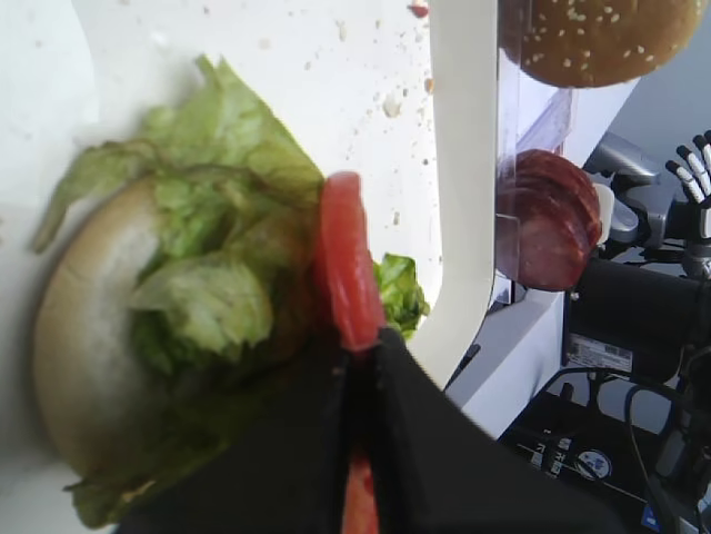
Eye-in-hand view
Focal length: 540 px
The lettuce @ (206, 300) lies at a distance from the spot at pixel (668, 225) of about 48 inches.
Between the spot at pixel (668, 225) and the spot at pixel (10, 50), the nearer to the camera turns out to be the spot at pixel (10, 50).
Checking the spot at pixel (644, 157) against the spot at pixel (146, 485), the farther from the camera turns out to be the spot at pixel (644, 157).
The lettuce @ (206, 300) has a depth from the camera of 4 inches.
